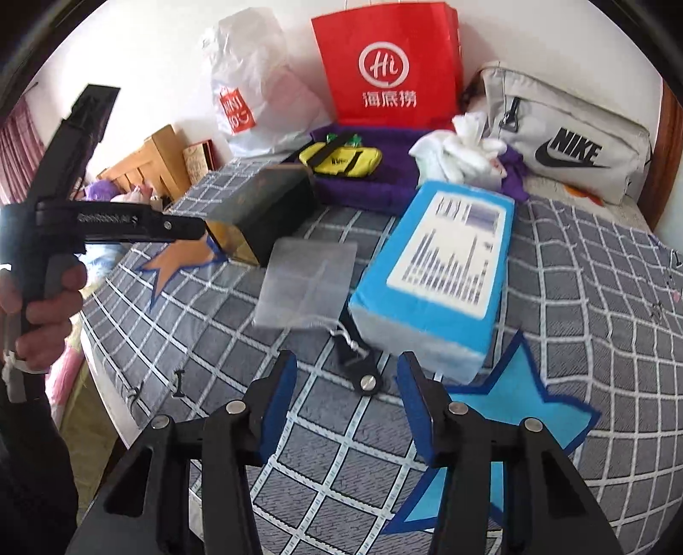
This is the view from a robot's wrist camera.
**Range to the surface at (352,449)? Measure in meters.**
0.152 m, roughly.

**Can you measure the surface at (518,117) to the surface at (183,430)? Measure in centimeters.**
48.7 cm or so.

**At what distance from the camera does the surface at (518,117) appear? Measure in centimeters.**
Around 27.3 cm.

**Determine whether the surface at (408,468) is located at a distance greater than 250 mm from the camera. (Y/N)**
N.

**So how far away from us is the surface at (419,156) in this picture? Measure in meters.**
About 0.301 m from the camera.

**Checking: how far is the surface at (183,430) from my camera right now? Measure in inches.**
Approximately 2.3 in.

